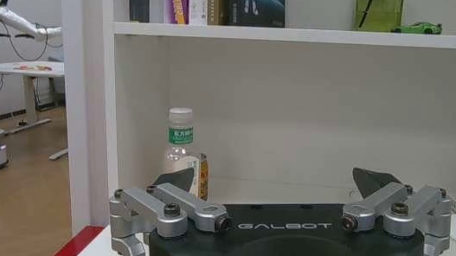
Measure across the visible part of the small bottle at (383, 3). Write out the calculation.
Real span ≈ 8.9 cm
Edge pixels: (356, 1), (403, 5)
Apparent span = sqrt((403 - 356)^2 + (5 - 1)^2) = 47 px
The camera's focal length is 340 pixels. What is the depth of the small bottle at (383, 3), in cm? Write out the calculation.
Depth = focal length * real span / apparent span = 340 * 8.9 / 47 = 64.4 cm
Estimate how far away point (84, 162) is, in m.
0.843
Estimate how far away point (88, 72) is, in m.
0.808
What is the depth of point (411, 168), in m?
0.752
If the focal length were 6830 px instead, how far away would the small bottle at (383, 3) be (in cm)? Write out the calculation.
Depth = focal length * real span / apparent span = 6830 * 8.9 / 47 = 1293.3 cm
